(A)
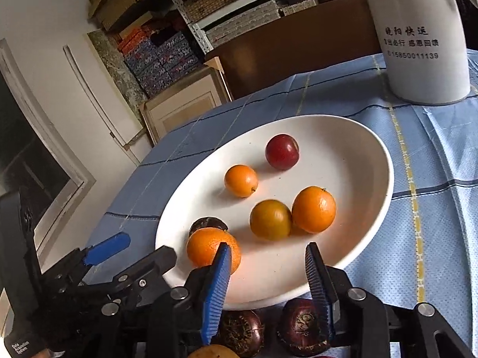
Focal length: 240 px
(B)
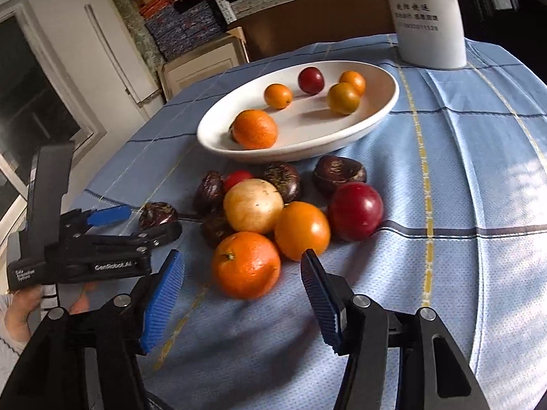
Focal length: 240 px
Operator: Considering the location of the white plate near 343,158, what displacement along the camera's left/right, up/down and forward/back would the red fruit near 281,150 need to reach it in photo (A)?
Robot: Right 2.7in; down 0.4in; back 0.5in
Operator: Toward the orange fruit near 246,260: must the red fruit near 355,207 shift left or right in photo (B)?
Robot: Left
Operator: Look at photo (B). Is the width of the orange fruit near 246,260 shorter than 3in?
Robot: Yes
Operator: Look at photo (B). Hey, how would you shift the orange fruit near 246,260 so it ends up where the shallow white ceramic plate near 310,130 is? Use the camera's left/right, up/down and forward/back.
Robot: Right 2.8in; up 4.3in; forward 4.7in
